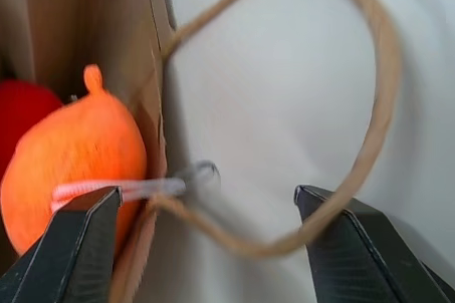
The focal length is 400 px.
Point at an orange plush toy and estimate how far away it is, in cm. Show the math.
Pixel: (89, 139)
Edges: (0, 194), (129, 113)
Size in pixels = √((129 - 0)² + (194 - 113)²) = 152 px
True size ≈ 5.3 cm
Distance = focal length · true size / size in pixels = 400 · 5.3 / 152 = 13.9 cm
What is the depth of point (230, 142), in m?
0.14
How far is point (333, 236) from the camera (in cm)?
7.8
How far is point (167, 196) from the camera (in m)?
0.14
